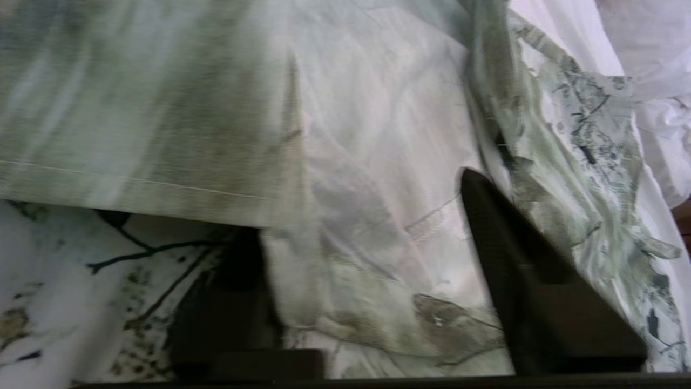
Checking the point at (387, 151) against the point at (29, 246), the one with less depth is the point at (29, 246).
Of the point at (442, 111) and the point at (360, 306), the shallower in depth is the point at (360, 306).
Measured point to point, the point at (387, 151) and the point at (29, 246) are 0.131 metres apart.
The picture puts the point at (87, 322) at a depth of 0.095 metres.
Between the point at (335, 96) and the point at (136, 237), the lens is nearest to the point at (136, 237).
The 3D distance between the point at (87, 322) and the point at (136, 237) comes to 0.026 metres.
